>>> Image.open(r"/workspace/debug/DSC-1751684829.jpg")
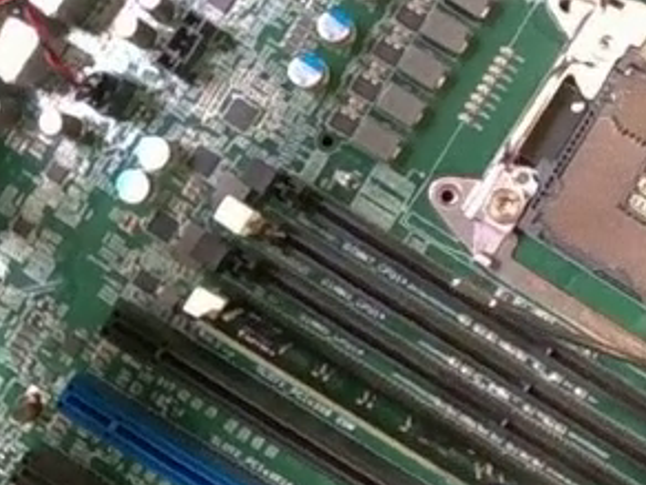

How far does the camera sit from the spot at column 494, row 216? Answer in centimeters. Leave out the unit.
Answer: 20.7
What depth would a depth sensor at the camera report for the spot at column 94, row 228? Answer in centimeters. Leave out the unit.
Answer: 22.6
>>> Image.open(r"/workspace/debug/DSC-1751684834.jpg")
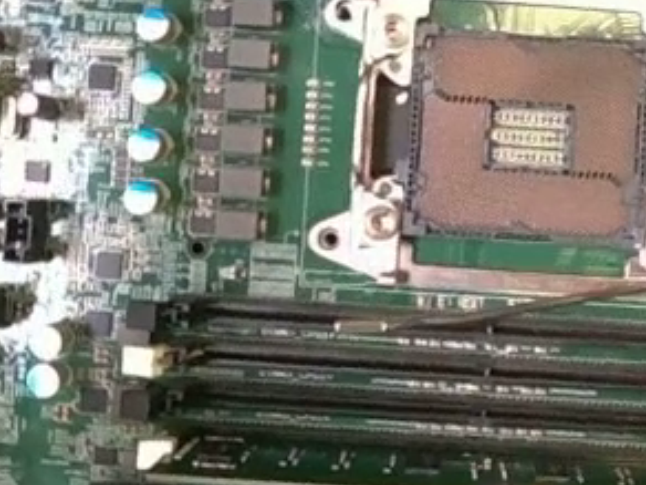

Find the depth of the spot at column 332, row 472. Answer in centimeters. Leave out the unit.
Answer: 19.9
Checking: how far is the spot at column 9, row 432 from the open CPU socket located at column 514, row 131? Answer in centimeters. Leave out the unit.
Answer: 14.6
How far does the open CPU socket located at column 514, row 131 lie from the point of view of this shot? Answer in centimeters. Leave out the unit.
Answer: 21.0
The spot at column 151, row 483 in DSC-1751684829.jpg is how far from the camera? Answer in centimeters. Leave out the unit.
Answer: 22.7
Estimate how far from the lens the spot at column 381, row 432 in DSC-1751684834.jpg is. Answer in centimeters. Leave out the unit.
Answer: 22.1
